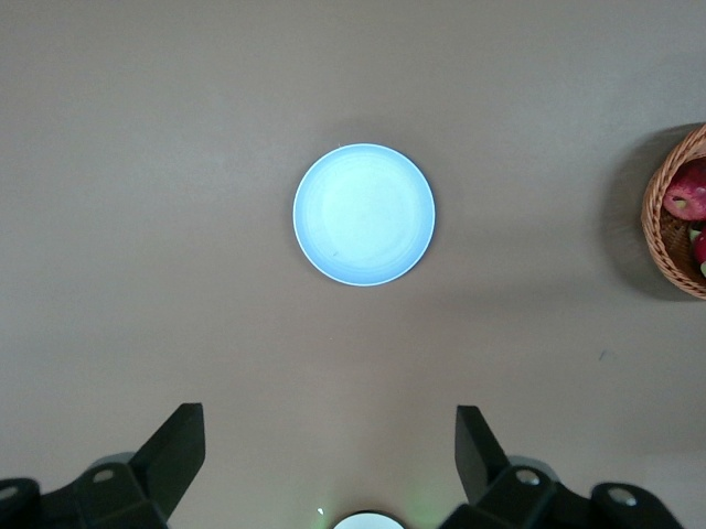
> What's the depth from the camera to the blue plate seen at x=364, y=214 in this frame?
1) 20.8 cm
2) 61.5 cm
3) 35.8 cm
2
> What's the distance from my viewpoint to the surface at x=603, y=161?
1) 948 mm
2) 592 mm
2
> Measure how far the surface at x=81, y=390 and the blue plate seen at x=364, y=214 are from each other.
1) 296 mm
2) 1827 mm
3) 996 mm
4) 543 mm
4
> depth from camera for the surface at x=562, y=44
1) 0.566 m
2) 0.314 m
1
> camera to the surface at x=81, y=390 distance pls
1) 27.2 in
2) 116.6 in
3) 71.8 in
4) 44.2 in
1
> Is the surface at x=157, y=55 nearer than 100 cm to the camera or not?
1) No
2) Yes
2
